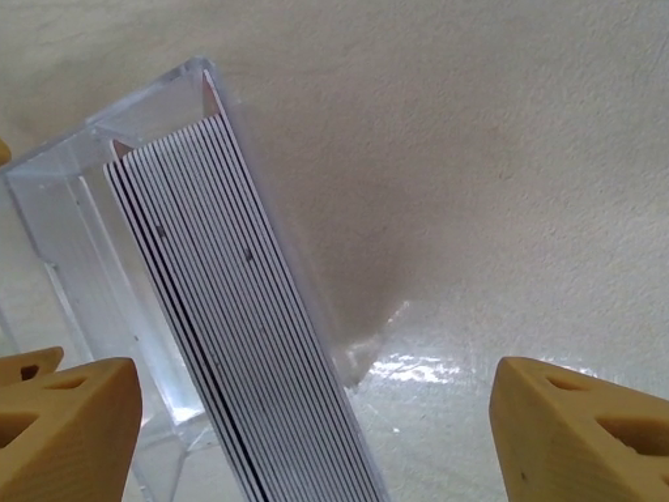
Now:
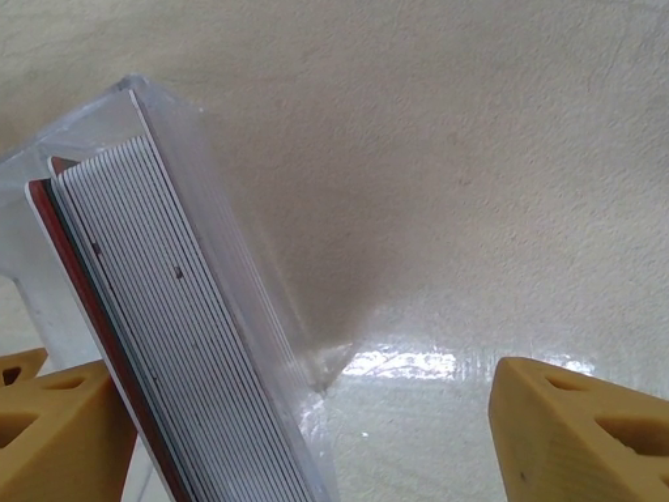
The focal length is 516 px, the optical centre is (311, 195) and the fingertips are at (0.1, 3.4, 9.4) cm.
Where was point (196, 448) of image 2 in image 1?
[259, 433]
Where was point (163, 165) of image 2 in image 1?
[238, 145]
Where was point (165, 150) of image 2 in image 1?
[238, 132]
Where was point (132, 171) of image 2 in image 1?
[203, 152]
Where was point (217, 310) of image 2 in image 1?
[288, 294]
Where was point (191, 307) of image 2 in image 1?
[260, 291]
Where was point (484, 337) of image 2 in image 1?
[520, 333]
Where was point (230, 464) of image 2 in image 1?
[293, 450]
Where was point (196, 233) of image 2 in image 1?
[269, 216]
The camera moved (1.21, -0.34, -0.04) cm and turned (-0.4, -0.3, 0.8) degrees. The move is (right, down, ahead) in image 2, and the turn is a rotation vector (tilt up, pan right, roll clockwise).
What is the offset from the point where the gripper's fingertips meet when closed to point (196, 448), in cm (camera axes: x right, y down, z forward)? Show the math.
Same point in image 1: (259, 433)
Lens distortion: small
Without the rotation = (259, 433) rotated by (0.4, 0.3, -0.8) degrees = (265, 429)
Disparity in x = 265 − 196 = 69 px
Pixels from centre = 265 − 311 = -46 px
Depth = (focal length × move right − pixels from centre × move ahead) / disparity = (516 × 1.21 − (-46) × (-0.04)) / 69 = (624.36 − 1.84) / 69 = 622.52 / 69 = 9.0 cm
Right of the camera = (x − centre x) × depth / focal length = (196 − 311) × 9.0 / 516 = -2.0 cm
Down from the camera = (y − centre y) × depth / focal length = (448 − 195) × 9.0 / 516 = 4.4 cm
From the fingertips = (right, down, depth) − fingertips = (-2.0, 4.4, 9.0) − (0.1, 3.4, 9.4) = (-2.1, 1.0, -0.4) cm
Between the fingers? maybe
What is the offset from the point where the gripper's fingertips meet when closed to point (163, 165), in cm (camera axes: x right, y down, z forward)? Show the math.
Same point in image 1: (238, 145)
Lens distortion: small
Without the rotation = (238, 145) rotated by (0.4, 0.3, -0.8) degrees = (240, 142)
Disparity in x = 240 − 163 = 77 px
Pixels from centre = 240 − 311 = -71 px
Depth = (focal length × move right − pixels from centre × move ahead) / disparity = (516 × 1.21 − (-71) × (-0.04)) / 77 = (624.36 − 2.84) / 77 = 621.52 / 77 = 8.1 cm
Right of the camera = (x − centre x) × depth / focal length = (163 − 311) × 8.1 / 516 = -2.3 cm
Down from the camera = (y − centre y) × depth / focal length = (165 − 195) × 8.1 / 516 = -0.5 cm
From the fingertips = (right, down, depth) − fingertips = (-2.3, -0.5, 8.1) − (0.1, 3.4, 9.4) = (-2.4, -3.9, -1.3) cm
Between the fingers? no
